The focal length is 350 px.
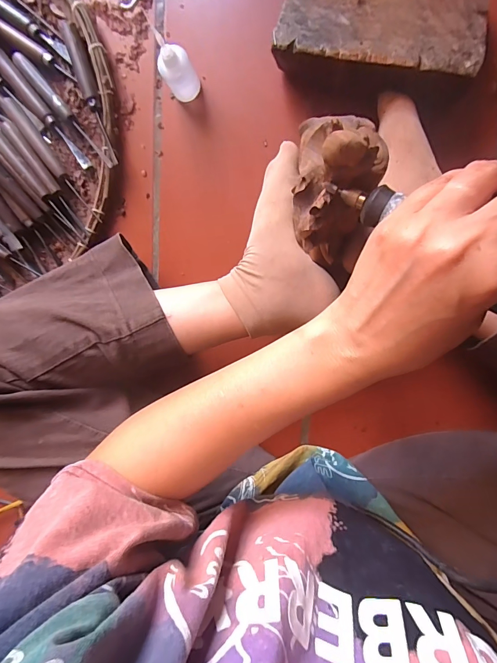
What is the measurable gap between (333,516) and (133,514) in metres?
0.149

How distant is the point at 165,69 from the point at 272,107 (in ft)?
0.423

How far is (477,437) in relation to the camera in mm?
375

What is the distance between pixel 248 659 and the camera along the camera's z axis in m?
0.165

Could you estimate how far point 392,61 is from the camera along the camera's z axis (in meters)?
0.333

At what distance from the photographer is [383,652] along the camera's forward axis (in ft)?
0.635

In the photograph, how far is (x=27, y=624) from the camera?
0.468ft

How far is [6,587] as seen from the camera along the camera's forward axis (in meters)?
0.158

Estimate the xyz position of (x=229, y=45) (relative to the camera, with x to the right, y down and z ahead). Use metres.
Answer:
(-0.023, -0.350, 0.427)

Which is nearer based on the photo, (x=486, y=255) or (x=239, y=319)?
(x=486, y=255)

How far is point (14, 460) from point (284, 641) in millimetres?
304

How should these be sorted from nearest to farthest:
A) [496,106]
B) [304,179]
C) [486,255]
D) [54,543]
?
1. [486,255]
2. [54,543]
3. [304,179]
4. [496,106]

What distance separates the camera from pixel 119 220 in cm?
47.4

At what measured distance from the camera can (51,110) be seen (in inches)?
17.72

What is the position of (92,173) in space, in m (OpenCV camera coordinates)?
(-0.208, -0.210, 0.464)

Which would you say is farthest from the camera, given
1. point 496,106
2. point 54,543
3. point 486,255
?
point 496,106

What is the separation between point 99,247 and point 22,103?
0.789 ft

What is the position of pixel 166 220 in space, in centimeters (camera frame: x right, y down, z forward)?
(-11.0, -14.9, 46.6)

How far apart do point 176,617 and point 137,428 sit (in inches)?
4.48

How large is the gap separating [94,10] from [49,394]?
476 millimetres

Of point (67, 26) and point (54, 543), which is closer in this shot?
point (54, 543)

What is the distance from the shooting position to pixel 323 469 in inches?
14.39

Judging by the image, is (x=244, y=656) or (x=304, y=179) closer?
(x=244, y=656)
